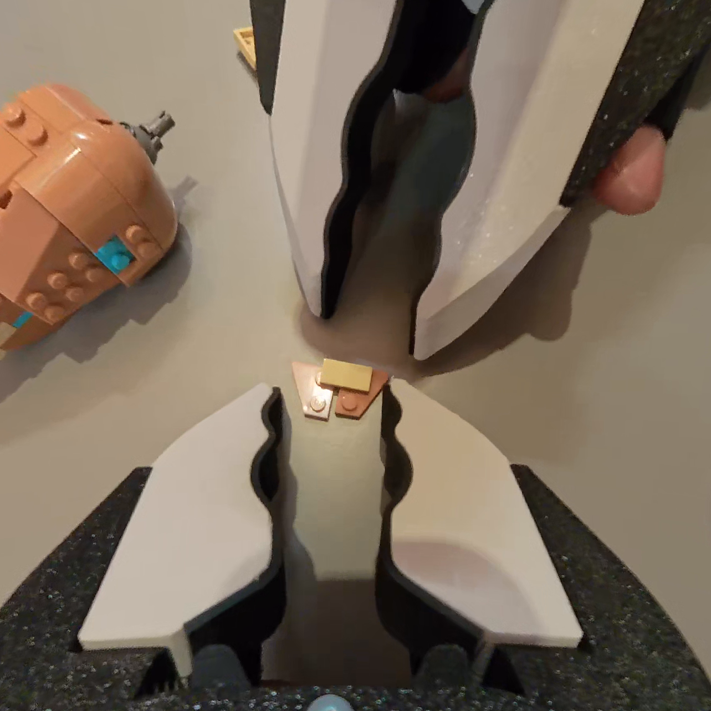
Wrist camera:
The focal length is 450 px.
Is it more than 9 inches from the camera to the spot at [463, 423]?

Nope.

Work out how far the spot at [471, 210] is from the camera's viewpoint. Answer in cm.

11.1 centimetres.

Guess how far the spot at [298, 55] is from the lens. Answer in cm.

11.5 centimetres.

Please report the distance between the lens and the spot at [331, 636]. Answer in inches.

4.8 inches.

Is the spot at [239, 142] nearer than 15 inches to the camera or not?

Yep.

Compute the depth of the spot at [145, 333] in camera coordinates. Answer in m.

0.151 metres.

